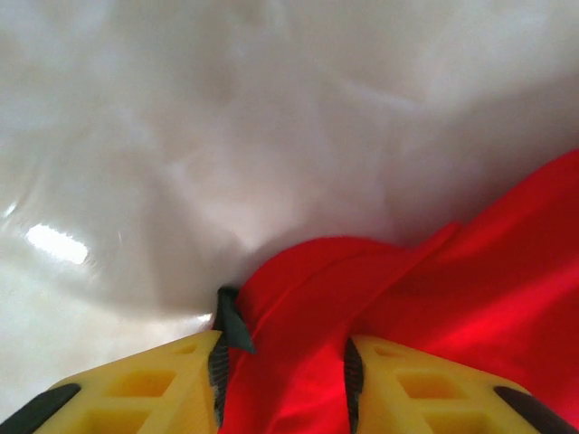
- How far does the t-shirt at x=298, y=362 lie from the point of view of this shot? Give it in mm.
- ~83 millimeters
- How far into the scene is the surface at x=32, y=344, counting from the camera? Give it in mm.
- ~95 millimeters
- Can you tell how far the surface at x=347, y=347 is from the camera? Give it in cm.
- ~9.1 centimeters
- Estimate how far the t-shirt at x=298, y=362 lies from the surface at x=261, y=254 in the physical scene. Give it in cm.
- ~3.0 centimeters
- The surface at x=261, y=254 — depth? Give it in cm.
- ~9.8 centimeters
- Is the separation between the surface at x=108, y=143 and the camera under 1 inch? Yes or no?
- no
